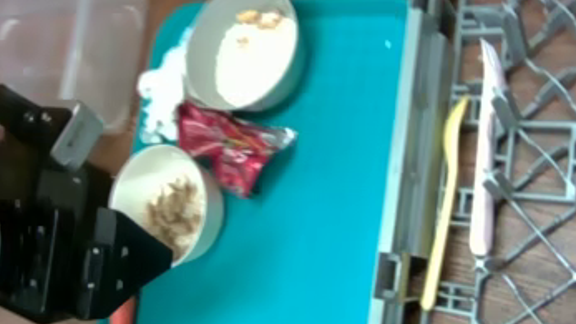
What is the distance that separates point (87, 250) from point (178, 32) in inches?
13.01

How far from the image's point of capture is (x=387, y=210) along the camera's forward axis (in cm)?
34.2

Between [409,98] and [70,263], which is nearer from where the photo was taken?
[70,263]

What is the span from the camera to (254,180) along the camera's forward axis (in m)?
0.510

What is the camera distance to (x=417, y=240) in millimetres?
373

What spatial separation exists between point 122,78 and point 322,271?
0.308 metres

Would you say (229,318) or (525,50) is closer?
(525,50)

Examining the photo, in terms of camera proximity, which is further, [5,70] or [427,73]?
[5,70]

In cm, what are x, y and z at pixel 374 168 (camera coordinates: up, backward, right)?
(-0.6, -45.5, 7.3)

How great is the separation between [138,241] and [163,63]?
0.259 metres

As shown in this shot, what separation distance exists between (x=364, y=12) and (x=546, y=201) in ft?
0.740

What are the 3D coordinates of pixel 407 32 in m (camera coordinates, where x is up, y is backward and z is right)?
(0.084, -0.360, 0.078)

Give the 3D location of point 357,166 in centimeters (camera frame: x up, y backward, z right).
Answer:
(-0.5, -46.2, 6.0)

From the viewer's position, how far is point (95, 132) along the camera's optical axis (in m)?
0.365

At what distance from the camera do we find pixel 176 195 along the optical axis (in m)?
0.535

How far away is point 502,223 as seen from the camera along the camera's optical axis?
0.395 metres

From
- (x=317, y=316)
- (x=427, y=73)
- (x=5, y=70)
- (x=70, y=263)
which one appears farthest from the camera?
(x=5, y=70)

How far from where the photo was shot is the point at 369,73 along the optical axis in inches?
18.74

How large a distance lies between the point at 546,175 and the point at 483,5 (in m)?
0.138

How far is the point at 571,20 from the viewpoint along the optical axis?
1.288 ft

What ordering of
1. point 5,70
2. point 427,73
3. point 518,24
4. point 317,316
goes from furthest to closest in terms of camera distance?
point 5,70, point 317,316, point 427,73, point 518,24

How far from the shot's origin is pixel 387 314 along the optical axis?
33.7 centimetres

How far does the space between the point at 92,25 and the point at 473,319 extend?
1.453ft
